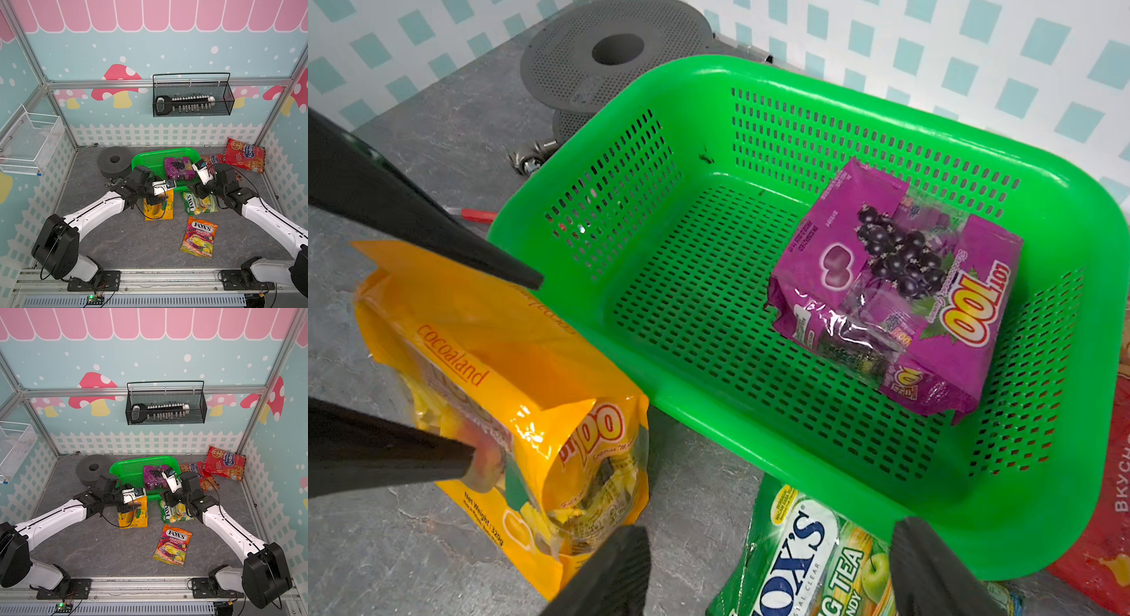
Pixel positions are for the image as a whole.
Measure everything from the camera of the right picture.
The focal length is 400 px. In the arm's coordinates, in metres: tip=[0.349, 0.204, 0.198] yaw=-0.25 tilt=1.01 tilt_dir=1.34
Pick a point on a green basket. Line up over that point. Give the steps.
Green basket: pixel (1110, 240)
Going straight down, the gripper lands at: (777, 575)
Offset right in the image ≈ 0.207 m
Offset up in the image ≈ 0.170 m
Image right, in the arm's axes = (cos(yaw), sin(yaw)) = (cos(-0.25), sin(-0.25)) = (0.969, -0.247)
Image up, in the arm's axes = (-sin(yaw), cos(yaw)) = (0.247, 0.969)
Move = offset right × image right + offset up × image up = 0.207 × (0.969, -0.247) + 0.170 × (0.247, 0.969) = (0.243, 0.114) m
Target = tip + move = (0.349, 0.204) + (0.243, 0.114) = (0.592, 0.318) m
Distance to move = √(0.243² + 0.114²) = 0.268 m
Lined up to begin with (within 0.02 m)? 0.268 ≥ 0.02, so no
